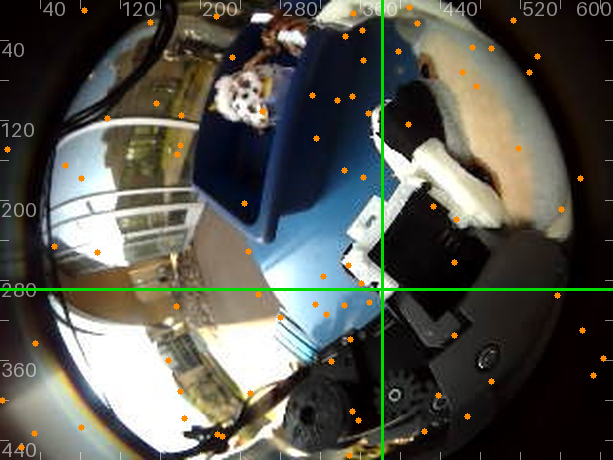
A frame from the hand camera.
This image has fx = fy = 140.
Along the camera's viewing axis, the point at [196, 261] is 3.15 m out.
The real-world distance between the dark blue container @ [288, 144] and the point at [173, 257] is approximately 6.91 m.
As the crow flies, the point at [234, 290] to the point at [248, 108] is 2.41 m.
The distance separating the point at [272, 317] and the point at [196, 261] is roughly 2.93 m.
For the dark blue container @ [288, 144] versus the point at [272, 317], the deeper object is the point at [272, 317].
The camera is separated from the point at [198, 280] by 3.25 m.
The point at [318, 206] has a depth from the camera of 0.19 m.
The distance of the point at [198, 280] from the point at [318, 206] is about 4.49 m.
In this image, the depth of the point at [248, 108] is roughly 0.14 m.
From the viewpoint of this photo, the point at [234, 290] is 2.01 m away.
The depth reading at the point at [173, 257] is 4.43 m.
